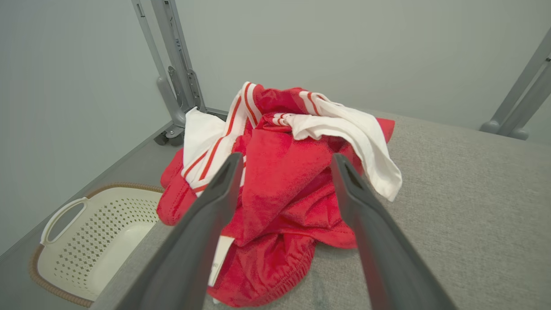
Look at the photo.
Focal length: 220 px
Question: depth from camera for point (263, 37)
Answer in a sentence.
Answer: The z-distance from the camera to point (263, 37) is 64 cm.

Question: Who is nearer to the camera, point (304, 205) or point (370, 213)? Answer in a sentence.
Answer: Checking point (304, 205) against point (370, 213), the one with less depth is point (370, 213).

Question: is point (117, 244) behind point (398, 143) depth-wise
Answer yes or no.
Answer: Yes

Question: Is point (339, 146) nearer to the point the photo was taken from than point (408, 157)? Answer yes or no.
Answer: Yes

Question: Point (398, 143) is how far from point (339, 146)? Answer in a sentence.
Answer: distance from point (339, 146) to point (398, 143) is roughly 16 cm

